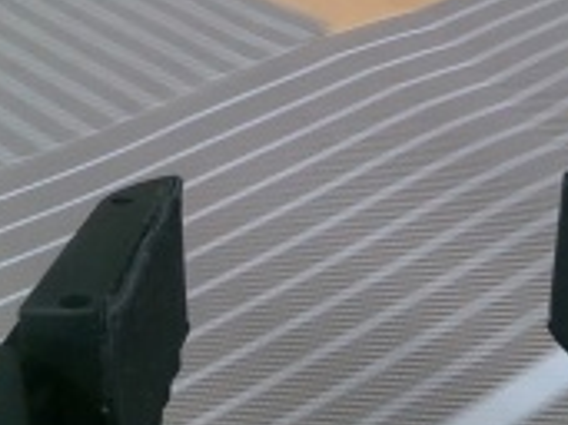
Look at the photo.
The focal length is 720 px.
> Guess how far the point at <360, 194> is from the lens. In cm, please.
26 cm
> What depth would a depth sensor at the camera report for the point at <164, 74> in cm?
29 cm
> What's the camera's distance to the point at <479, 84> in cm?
29 cm
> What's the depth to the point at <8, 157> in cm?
27 cm
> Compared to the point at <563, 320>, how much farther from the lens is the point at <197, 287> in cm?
14 cm
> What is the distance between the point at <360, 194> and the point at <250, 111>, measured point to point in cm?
6 cm
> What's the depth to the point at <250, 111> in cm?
28 cm
